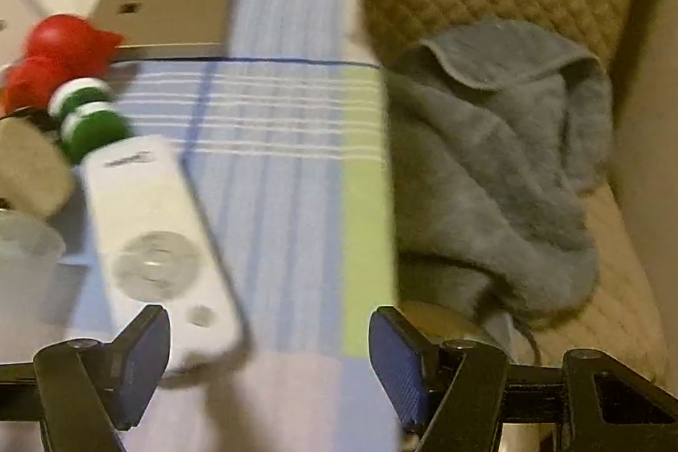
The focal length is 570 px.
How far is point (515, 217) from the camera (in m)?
0.569
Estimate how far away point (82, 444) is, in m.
0.065
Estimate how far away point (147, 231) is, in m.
0.218
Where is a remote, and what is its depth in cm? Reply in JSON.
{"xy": [161, 242], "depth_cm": 21.3}
